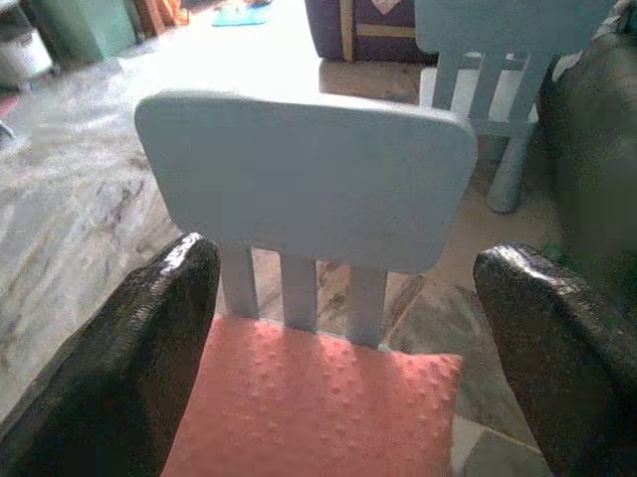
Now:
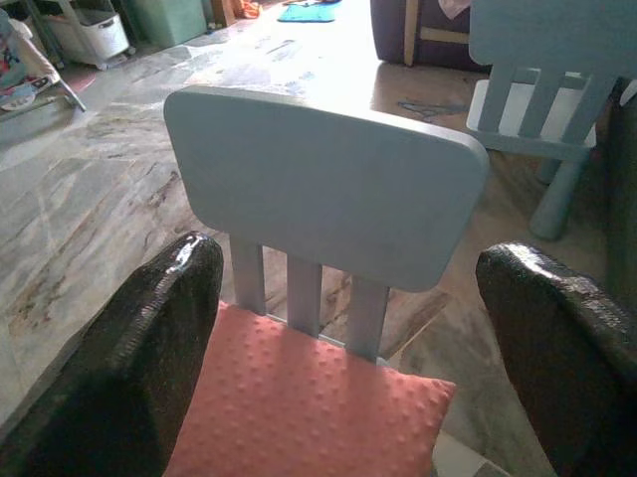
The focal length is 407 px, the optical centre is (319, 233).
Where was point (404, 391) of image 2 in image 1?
[416, 370]
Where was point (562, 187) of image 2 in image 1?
[513, 162]
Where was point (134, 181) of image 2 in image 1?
[83, 204]
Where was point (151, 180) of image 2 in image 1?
[102, 201]
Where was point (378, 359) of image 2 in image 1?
[380, 345]
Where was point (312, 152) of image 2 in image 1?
[302, 147]
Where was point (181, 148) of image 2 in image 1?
[158, 157]
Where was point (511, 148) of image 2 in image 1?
hidden
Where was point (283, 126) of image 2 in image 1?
[270, 123]
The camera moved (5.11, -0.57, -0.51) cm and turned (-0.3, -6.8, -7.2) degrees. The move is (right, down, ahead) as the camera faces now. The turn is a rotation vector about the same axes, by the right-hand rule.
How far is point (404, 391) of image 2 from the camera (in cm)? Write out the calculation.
In image 1: (416, 370)
Lens distortion: small
Without the rotation = (416, 370) rotated by (0.3, 6.8, 7.2) degrees = (450, 387)
Shift in x = 450 - 404 = 46 px
Pixels from centre = 450 - 319 = 131 px
Depth = (focal length * move right - pixels from centre * move ahead) / shift = (407 * 5.11 - 131 * (-0.51)) / 46 = (2079.77 - (-66.81)) / 46 = 2146.58 / 46 = 46.7 cm
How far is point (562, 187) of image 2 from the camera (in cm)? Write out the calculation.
In image 1: (513, 162)
Lens distortion: small
Without the rotation = (513, 162) rotated by (0.3, 6.8, 7.2) degrees = (585, 185)
Shift in x = 585 - 562 = 23 px
Pixels from centre = 585 - 319 = 266 px
Depth = (focal length * move right - pixels from centre * move ahead) / shift = (407 * 5.11 - 266 * (-0.51)) / 23 = (2079.77 - (-135.66)) / 23 = 2215.43 / 23 = 96.3 cm
